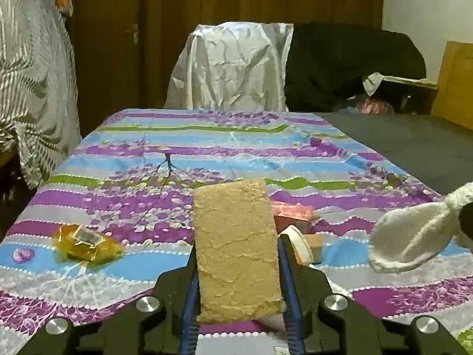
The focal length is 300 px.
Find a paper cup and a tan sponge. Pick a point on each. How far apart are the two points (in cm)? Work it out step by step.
Paper cup: pixel (302, 243), depth ≈ 35.9 cm
Tan sponge: pixel (238, 250), depth ≈ 9.2 cm
Gap across the image ≈ 9.5 cm
Depth gap = 35.9 - 9.2 = 26.7 cm
Distance = sqrt(gap across the image^2 + depth gap^2) = sqrt(9.5^2 + 26.7^2) = 28.3 cm
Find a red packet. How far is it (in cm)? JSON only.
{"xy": [292, 212], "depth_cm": 51.0}
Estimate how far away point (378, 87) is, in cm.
157.4
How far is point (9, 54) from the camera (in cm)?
103.3
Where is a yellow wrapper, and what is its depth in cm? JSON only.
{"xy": [87, 243], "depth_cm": 37.6}
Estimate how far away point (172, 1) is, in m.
1.836
